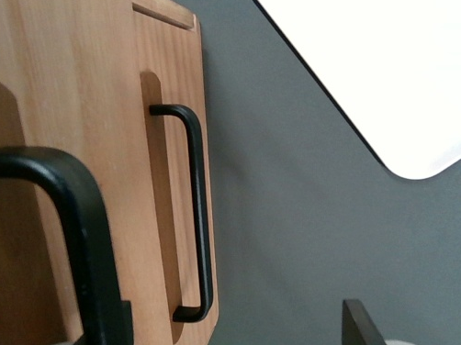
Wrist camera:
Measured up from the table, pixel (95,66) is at 19.4 cm.
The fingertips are 23.1 cm off the table.
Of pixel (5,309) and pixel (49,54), pixel (49,54) is lower.
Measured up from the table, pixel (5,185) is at 26.1 cm.
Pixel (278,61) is 0.0 cm above the table.
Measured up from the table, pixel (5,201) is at 26.2 cm.
